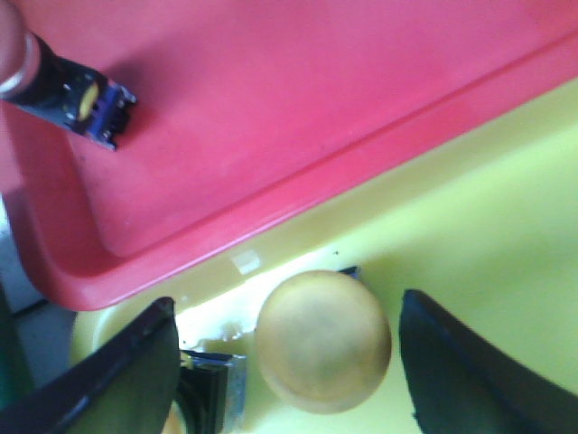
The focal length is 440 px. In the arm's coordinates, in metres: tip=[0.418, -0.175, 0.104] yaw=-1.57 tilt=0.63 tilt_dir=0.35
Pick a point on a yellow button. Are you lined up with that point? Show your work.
Yellow button: at (322, 340)
Spot straight below the gripper: (303, 327)
Gap right in the picture ≈ 0.006 m
Gap up in the picture ≈ -0.003 m
Picture right, in the arm's axes = (cos(yaw), sin(yaw)) = (cos(-1.57), sin(-1.57)) = (0.001, -1.000)
Picture up, in the arm's axes = (-sin(yaw), cos(yaw)) = (1.000, 0.001)
Move = gap right × picture right + gap up × picture up = 0.006 × (0.001, -1.000) + (-0.003) × (1.000, 0.001) = (-0.003, -0.006) m
Goal = tip + move = (0.418, -0.175) + (-0.003, -0.006) = (0.415, -0.181) m
Distance to move = √((-0.003)² + (-0.006)²) = 0.007 m
Lined up (within 0.02 m)? 0.007 < 0.02, so yes
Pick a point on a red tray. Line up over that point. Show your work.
Red tray: at (272, 118)
Spot straight below the gripper: (303, 327)
Gap right in the picture ≈ -0.028 m
Gap up in the picture ≈ 0.095 m
Picture right, in the arm's axes = (cos(yaw), sin(yaw)) = (cos(-1.57), sin(-1.57)) = (0.001, -1.000)
Picture up, in the arm's axes = (-sin(yaw), cos(yaw)) = (1.000, 0.001)
Move = gap right × picture right + gap up × picture up = -0.028 × (0.001, -1.000) + 0.095 × (1.000, 0.001) = (0.095, 0.028) m
Goal = tip + move = (0.418, -0.175) + (0.095, 0.028) = (0.513, -0.147) m
Distance to move = √(0.095² + 0.028²) = 0.099 m
Lined up before moving (within 0.02 m)? 0.099 ≥ 0.02, so no
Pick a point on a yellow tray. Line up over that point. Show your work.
Yellow tray: at (488, 227)
Spot straight below the gripper: (303, 327)
Gap right in the picture ≈ 0.063 m
Gap up in the picture ≈ 0.038 m
Picture right, in the arm's axes = (cos(yaw), sin(yaw)) = (cos(-1.57), sin(-1.57)) = (0.001, -1.000)
Picture up, in the arm's axes = (-sin(yaw), cos(yaw)) = (1.000, 0.001)
Move = gap right × picture right + gap up × picture up = 0.063 × (0.001, -1.000) + 0.038 × (1.000, 0.001) = (0.038, -0.063) m
Goal = tip + move = (0.418, -0.175) + (0.038, -0.063) = (0.456, -0.238) m
Distance to move = √(0.038² + (-0.063)²) = 0.074 m
Lined up before moving (within 0.02 m)? 0.074 ≥ 0.02, so no
